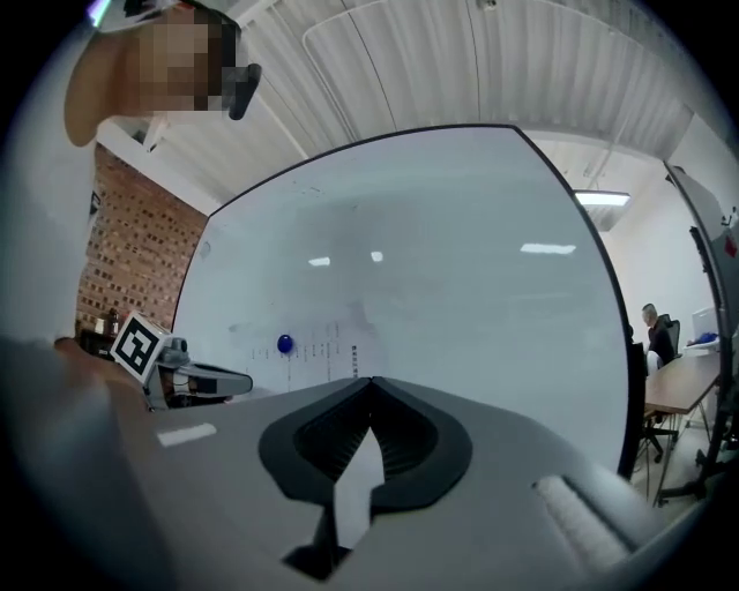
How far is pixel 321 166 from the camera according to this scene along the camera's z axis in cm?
38.3

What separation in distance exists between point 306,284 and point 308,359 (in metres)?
0.119

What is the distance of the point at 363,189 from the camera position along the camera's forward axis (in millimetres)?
308

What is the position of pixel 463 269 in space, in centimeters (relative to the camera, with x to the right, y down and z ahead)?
(12.0, -3.2, 21.0)

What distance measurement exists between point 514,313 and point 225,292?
0.554 m

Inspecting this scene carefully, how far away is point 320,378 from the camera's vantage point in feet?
0.727

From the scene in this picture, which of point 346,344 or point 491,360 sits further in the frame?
point 346,344

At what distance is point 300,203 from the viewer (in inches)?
13.95

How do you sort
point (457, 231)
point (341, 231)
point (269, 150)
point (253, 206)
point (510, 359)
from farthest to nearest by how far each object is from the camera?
point (269, 150), point (253, 206), point (341, 231), point (457, 231), point (510, 359)

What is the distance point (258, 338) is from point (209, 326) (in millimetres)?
211

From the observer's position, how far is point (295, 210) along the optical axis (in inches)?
13.87

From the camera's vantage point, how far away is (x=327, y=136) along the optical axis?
111.3 cm

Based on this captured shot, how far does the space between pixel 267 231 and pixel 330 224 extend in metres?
0.182

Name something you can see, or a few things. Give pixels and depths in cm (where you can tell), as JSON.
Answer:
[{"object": "brick wall", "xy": [133, 254]}, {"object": "paper", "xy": [329, 352], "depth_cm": 22.9}]

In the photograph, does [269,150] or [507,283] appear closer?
[507,283]

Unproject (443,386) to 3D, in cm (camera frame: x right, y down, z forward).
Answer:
(8.2, 10.4, 17.6)

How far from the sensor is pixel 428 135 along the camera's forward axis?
0.311 m

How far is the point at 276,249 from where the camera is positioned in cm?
32.9
